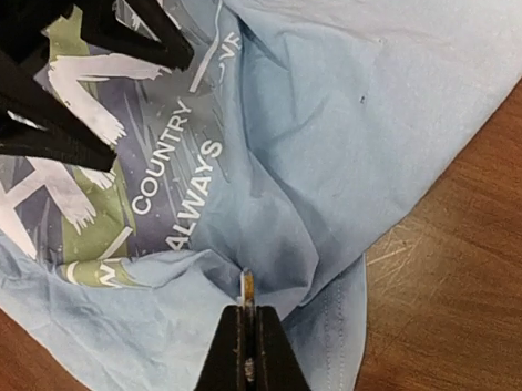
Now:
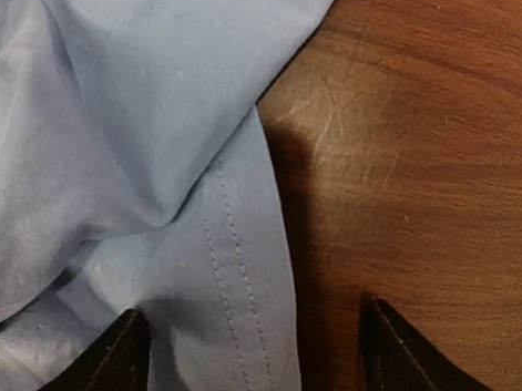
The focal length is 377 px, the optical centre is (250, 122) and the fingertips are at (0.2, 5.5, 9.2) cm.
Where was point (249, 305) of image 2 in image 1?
[340, 352]
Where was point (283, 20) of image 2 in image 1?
[389, 210]
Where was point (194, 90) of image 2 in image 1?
[336, 238]
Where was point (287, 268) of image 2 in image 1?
[363, 336]
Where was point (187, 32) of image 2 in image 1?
[338, 206]
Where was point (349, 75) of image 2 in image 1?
[418, 243]
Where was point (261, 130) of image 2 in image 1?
[364, 265]
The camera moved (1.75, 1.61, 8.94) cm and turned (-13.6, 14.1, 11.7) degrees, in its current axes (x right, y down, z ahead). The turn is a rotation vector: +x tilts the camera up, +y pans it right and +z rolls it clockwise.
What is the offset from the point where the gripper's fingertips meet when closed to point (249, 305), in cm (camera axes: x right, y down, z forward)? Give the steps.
In image 1: (340, 352)
Lens distortion: too large to triangulate
Estimated depth ~ 8.8 cm
Right of the camera ~ 0.0 cm
Down from the camera ~ 4.6 cm
Offset = (right, down, depth) - fingertips = (0.0, 4.6, 8.8) - (0.2, 5.5, 9.2) = (-0.2, -0.9, -0.4) cm
Is that point where the fingertips would close? yes
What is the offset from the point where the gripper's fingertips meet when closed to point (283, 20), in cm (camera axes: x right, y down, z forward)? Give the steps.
In image 1: (389, 210)
Lens distortion: too large to triangulate
Estimated depth ~ 9.3 cm
Right of the camera = (x - centre x) * depth / focal length = (283 - 250) * 9.3 / 377 = 0.8 cm
Down from the camera = (y - centre y) * depth / focal length = (20 - 122) * 9.3 / 377 = -2.5 cm
Offset = (right, down, depth) - fingertips = (0.8, -2.5, 9.3) - (0.2, 5.5, 9.2) = (0.6, -8.0, 0.1) cm
Is that point where the fingertips would close? no
